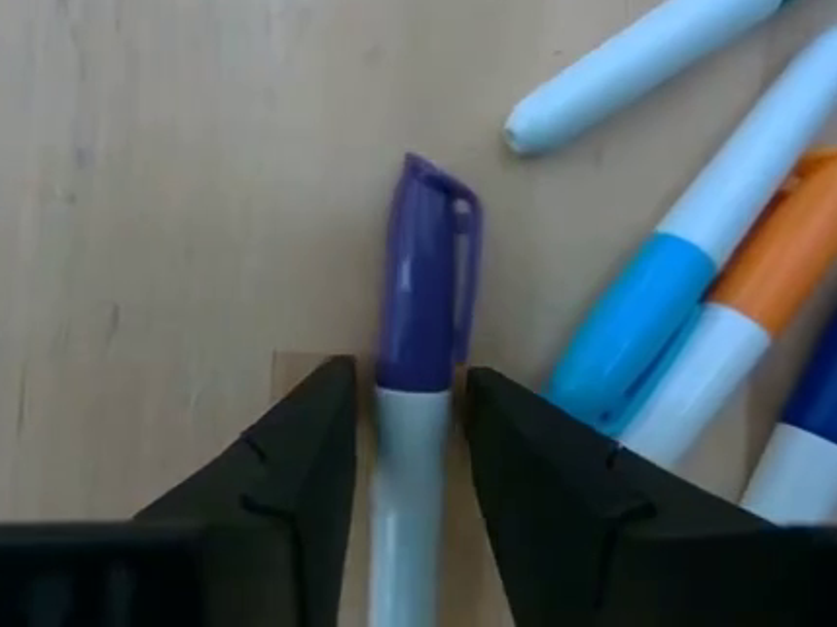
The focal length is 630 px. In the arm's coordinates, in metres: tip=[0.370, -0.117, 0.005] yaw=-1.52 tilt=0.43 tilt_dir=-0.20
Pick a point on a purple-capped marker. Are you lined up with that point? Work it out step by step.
Purple-capped marker: pixel (417, 316)
Where the gripper would land: (410, 392)
Gap right in the picture ≈ -0.001 m
Gap up in the picture ≈ 0.013 m
Picture right, in the arm's axes = (cos(yaw), sin(yaw)) = (cos(-1.52), sin(-1.52)) = (0.051, -0.999)
Picture up, in the arm's axes = (-sin(yaw), cos(yaw)) = (0.999, 0.051)
Move = gap right × picture right + gap up × picture up = -0.001 × (0.051, -0.999) + 0.013 × (0.999, 0.051) = (0.013, 0.002) m
New position = tip + move = (0.370, -0.117) + (0.013, 0.002) = (0.383, -0.115) m
Distance to move = √(0.013² + 0.002²) = 0.013 m
Lined up (within 0.02 m)? 0.013 < 0.02, so yes
